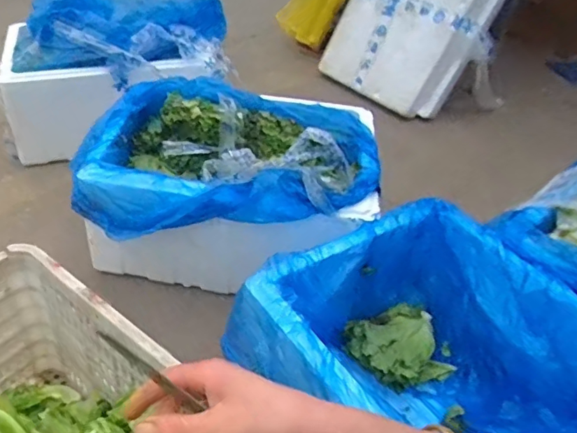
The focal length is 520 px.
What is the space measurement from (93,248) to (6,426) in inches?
35.49

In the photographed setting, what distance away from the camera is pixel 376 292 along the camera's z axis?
1137 millimetres

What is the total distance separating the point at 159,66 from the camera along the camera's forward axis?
1.442 meters

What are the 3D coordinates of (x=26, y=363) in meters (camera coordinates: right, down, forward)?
(-0.505, 0.285, 0.932)

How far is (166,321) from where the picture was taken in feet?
3.992

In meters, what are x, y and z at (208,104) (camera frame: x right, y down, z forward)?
(-0.199, -0.273, 1.251)

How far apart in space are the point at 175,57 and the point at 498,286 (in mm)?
1029

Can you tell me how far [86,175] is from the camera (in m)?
1.030

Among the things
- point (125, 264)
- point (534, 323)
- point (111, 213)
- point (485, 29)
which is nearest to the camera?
point (534, 323)

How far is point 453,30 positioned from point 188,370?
1684 millimetres

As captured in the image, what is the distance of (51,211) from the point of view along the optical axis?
4.619 ft

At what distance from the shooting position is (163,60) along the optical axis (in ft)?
4.750

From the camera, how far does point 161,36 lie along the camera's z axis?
144.7 centimetres

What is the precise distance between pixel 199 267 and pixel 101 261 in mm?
247

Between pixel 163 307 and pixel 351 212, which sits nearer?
pixel 351 212

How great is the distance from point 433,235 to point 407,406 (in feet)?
1.050

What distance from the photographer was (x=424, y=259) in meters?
1.070

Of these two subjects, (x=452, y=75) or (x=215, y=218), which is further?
(x=452, y=75)

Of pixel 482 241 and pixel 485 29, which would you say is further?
pixel 485 29

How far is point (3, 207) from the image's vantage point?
1.356 meters

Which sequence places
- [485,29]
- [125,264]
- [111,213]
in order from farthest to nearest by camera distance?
[485,29] → [125,264] → [111,213]

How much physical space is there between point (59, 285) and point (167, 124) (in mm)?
570

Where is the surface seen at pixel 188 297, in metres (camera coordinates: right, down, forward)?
(-0.237, 0.191, 1.196)
